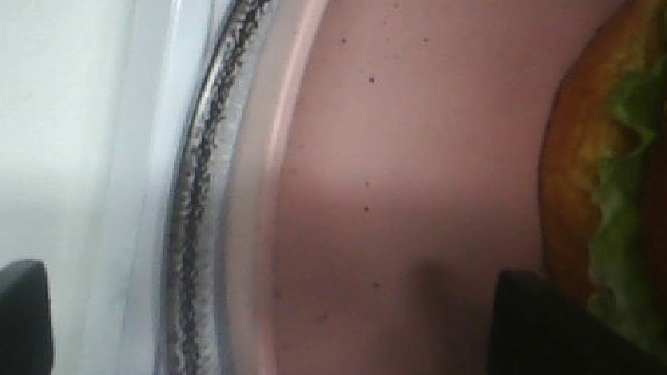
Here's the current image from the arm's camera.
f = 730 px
Looking at the wrist camera feed, what's the up/down separation between the burger located at (645, 148) and the gripper's pointing line in inches? Up by 0.7 inches
Q: lateral offset of the burger located at (645, 148) from the end effector's fingertips. Give it in inches. Right by 2.9 inches
how much further does the gripper need to advance to be level with the burger located at (645, 148)
Give it in inches. 1.3 inches
